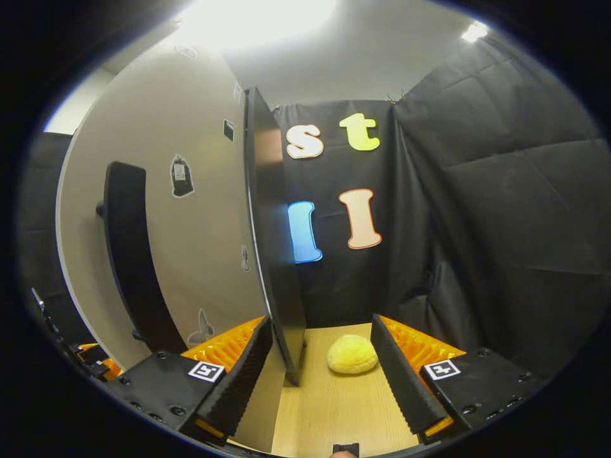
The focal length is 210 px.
Along the viewing direction, how far away is point (334, 126)? Use inches. Format: JSON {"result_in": 33.5}
I want to know how far point (419, 124) is from the camera. Use inches. Format: JSON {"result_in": 25.9}
Tell me how far into the scene point (214, 220) sits, measured from the camera. Use inches. Format: JSON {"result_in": 9.1}
Okay, point (169, 150) versus point (267, 109): which one's closer to the camera? Format: JSON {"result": "point (169, 150)"}
Figure out whether point (368, 153) or point (466, 161) is nearer the camera. Format: JSON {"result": "point (466, 161)"}
What's the distance between point (466, 161) and point (368, 153)? Use inches. Format: JSON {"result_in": 18.0}
What is the true 3D distance from point (214, 220) to point (419, 124)? Use inches. Format: JSON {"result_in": 34.5}
Judging from the image, how far is point (267, 109) from point (169, 150)? Use inches. Format: JSON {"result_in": 17.5}
